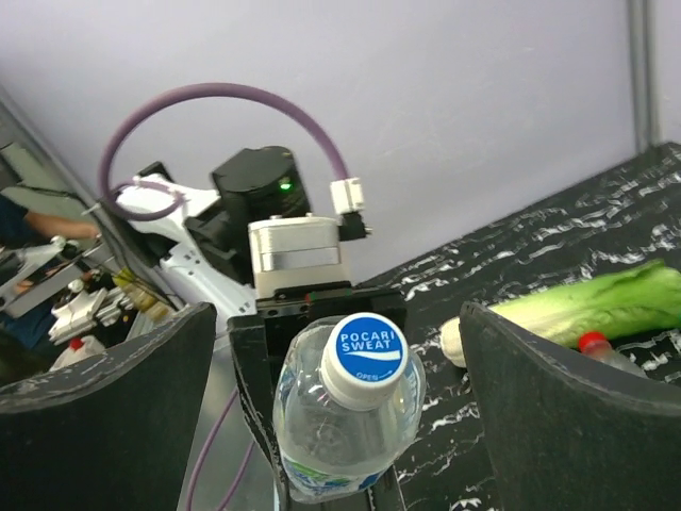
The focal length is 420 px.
Prompt: Euclidean distance, fingertips → the white cap located at (365, 357)? A rough figure will do. Answer in a sentence.
Response: The white cap located at (365, 357) lies roughly 0.02 metres from the fingertips.

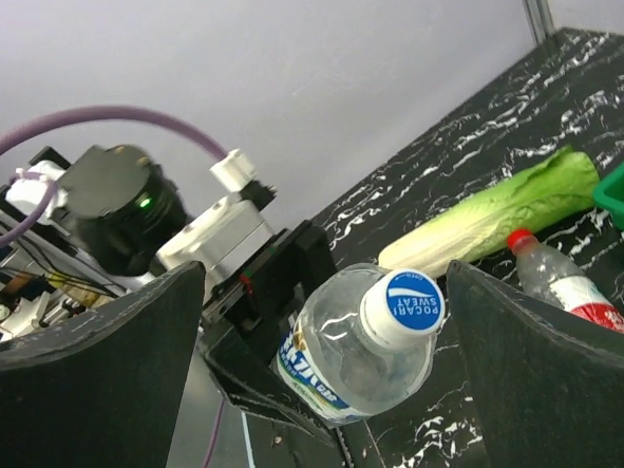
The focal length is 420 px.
Prompt: Euclidean distance, fingertips → the red cap located at (520, 235)? A rough figure will do. Answer in a sentence.
Response: The red cap located at (520, 235) lies roughly 0.42 metres from the fingertips.

